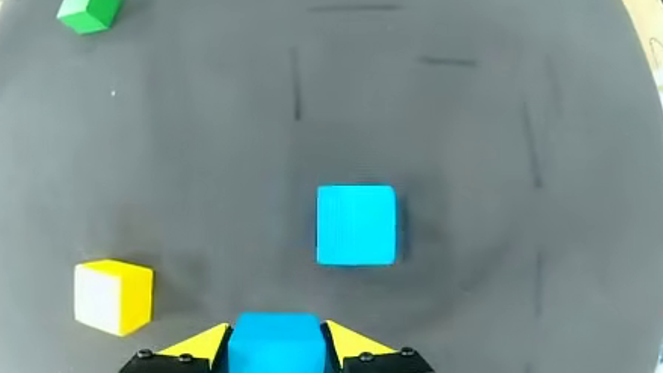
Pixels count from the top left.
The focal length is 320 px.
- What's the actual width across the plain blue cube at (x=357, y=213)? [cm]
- Just about 3.0cm.
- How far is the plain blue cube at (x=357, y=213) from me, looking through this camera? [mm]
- 116mm.
